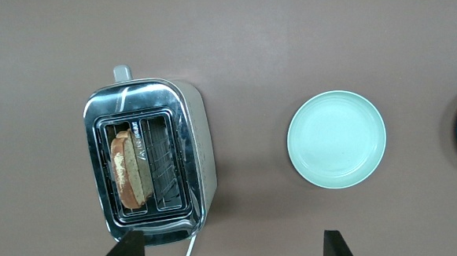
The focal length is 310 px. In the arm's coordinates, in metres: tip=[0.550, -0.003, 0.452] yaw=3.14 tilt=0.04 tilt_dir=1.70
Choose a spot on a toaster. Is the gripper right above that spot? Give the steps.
Toaster: pixel (163, 114)
Spot straight below the gripper: (248, 124)
Offset right in the picture ≈ -0.117 m
Offset up in the picture ≈ 0.041 m
Picture right, in the arm's axes = (cos(yaw), sin(yaw)) = (cos(3.14), sin(3.14)) = (-1.000, 0.002)
Picture up, in the arm's axes = (-sin(yaw), cos(yaw)) = (-0.002, -1.000)
Move = offset right × picture right + offset up × picture up = -0.117 × (-1.000, 0.002) + 0.041 × (-0.002, -1.000) = (0.117, -0.041) m
Target = tip + move = (0.550, -0.003) + (0.117, -0.041) = (0.667, -0.044) m
Length of the move = √(0.117² + (-0.041)²) = 0.124 m
Lined up (within 0.02 m)? 0.124 ≥ 0.02, so no
